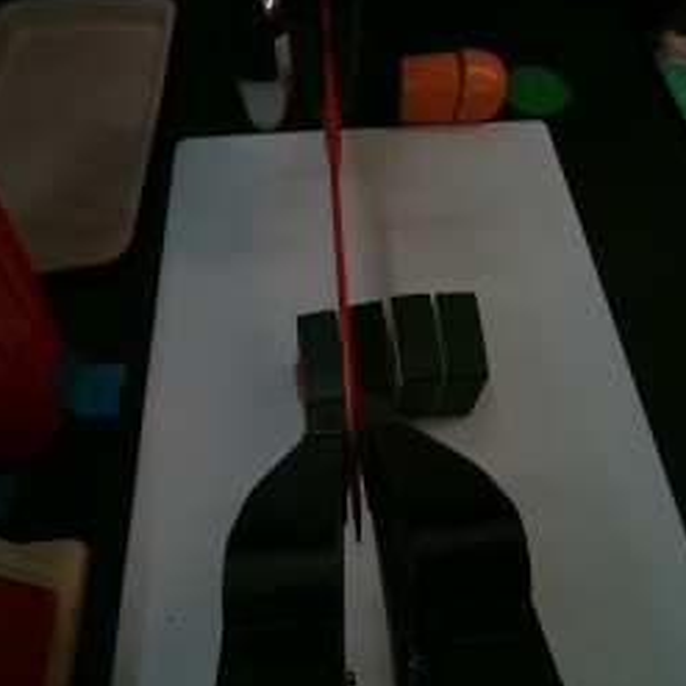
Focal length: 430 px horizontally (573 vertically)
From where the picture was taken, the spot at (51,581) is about 18.3cm away.
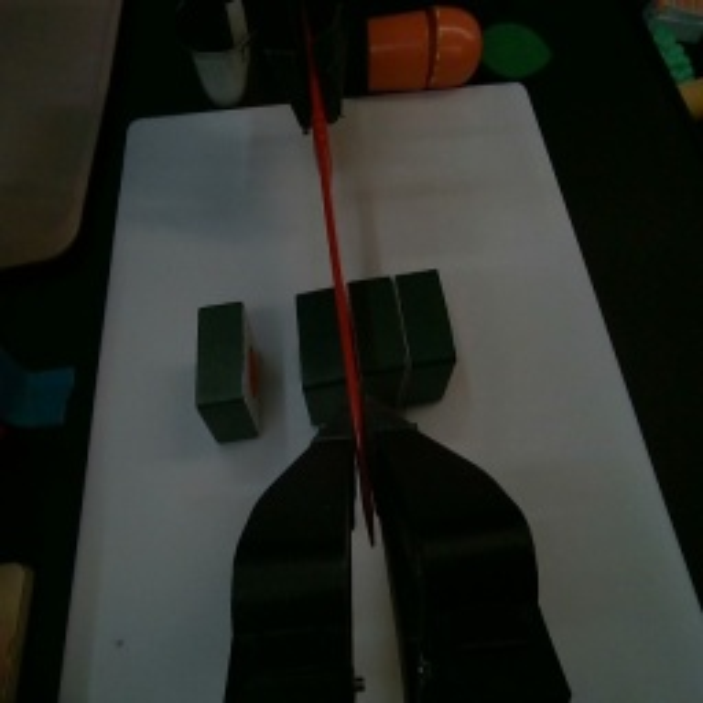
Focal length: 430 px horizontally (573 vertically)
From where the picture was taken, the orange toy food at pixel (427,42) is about 26.9cm away.
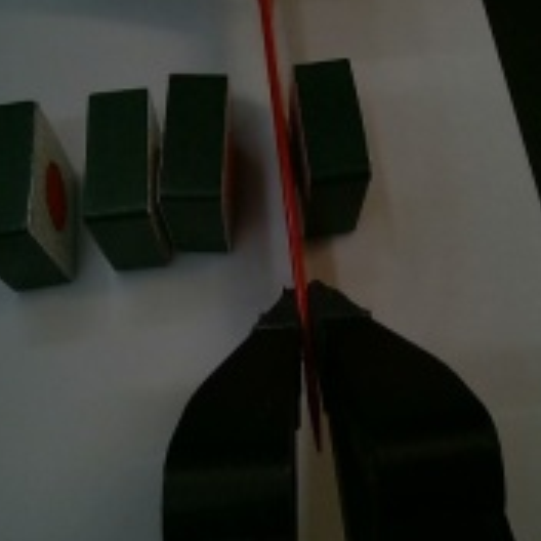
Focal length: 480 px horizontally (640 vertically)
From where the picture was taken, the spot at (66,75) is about 20.2cm away.
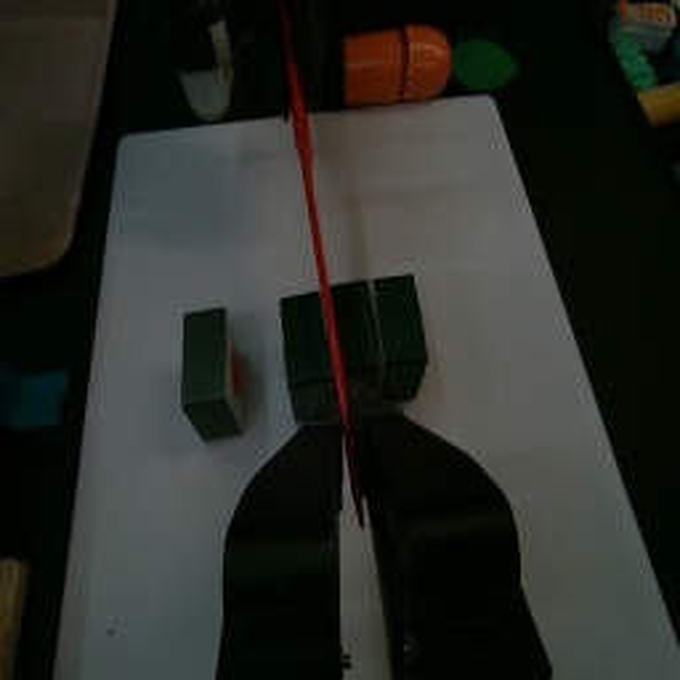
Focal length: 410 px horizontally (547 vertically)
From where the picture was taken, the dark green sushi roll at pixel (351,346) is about 18.4cm away.
